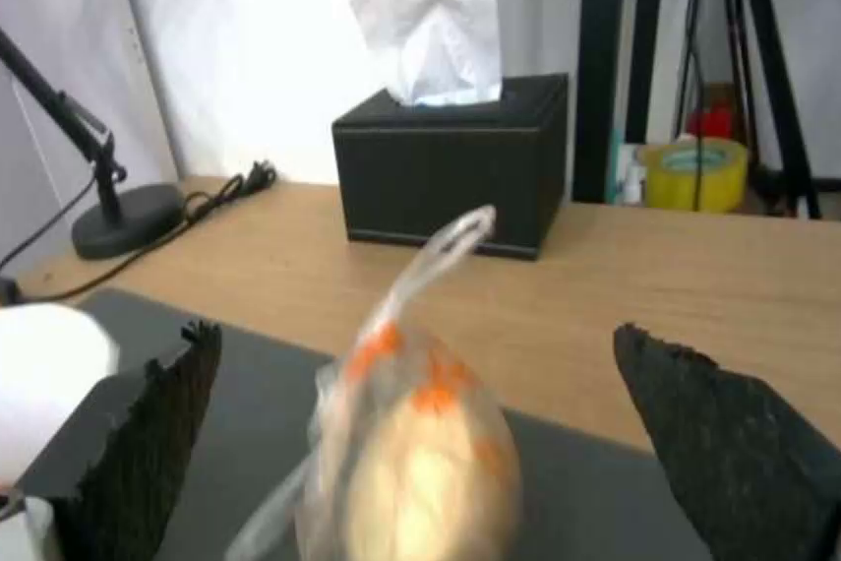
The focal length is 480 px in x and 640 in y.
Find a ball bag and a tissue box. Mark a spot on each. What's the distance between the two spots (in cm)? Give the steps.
Ball bag: at (413, 508), depth ~ 19.5 cm
Tissue box: at (454, 166), depth ~ 42.7 cm
Difference across the image ~ 17.4 cm
Depth difference = 42.7 - 19.5 = 23.2 cm
Straight-line distance = sqrt(difference across the image**2 + depth difference**2) = sqrt(17.4**2 + 23.2**2) = 29.0 cm
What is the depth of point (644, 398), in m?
0.112
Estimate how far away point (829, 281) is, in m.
0.351
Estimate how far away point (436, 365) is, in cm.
22.0
